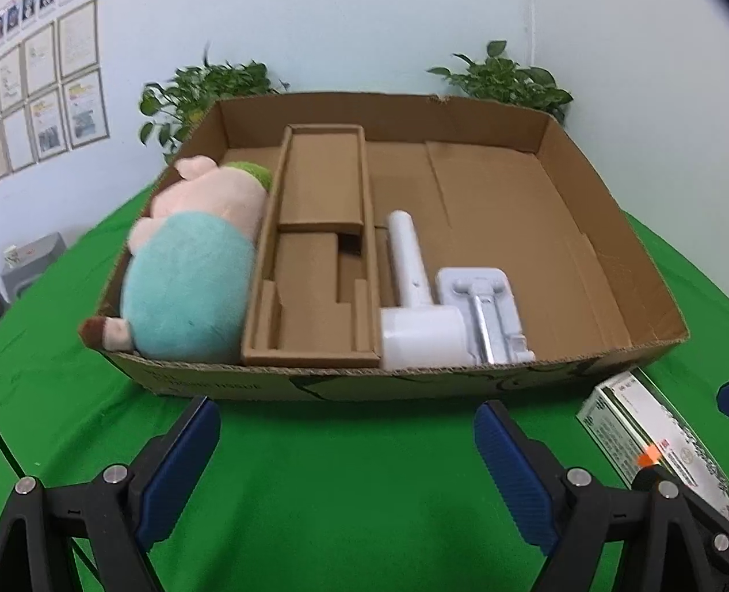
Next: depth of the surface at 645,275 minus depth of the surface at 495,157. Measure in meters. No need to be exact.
-0.17
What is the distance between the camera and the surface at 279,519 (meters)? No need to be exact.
0.17
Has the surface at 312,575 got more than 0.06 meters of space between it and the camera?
yes
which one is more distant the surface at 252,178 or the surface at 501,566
surface at 252,178
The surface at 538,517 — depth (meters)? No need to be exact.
0.06
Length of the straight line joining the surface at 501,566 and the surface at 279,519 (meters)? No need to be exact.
0.13
